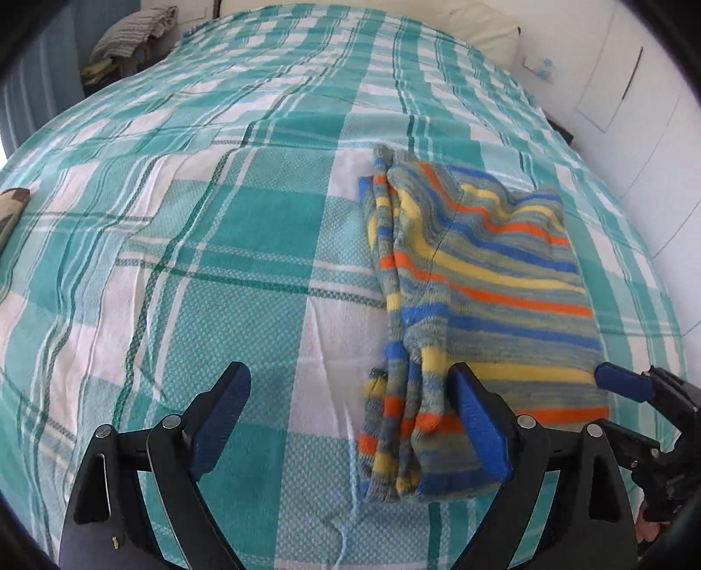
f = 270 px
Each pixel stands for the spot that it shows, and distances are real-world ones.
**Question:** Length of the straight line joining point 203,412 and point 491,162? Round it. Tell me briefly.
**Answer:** The Euclidean distance from point 203,412 to point 491,162 measures 37 cm.

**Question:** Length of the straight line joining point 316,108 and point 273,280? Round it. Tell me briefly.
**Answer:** The Euclidean distance from point 316,108 to point 273,280 measures 27 cm.

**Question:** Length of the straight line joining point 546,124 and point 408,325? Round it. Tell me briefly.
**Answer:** The Euclidean distance from point 546,124 to point 408,325 measures 116 cm.

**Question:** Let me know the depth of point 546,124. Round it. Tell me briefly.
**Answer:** From the lens, point 546,124 is about 69 cm away.

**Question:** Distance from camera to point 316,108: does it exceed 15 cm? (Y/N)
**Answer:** Y.

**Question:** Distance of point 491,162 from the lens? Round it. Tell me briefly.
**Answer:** The camera is separated from point 491,162 by 28 cm.

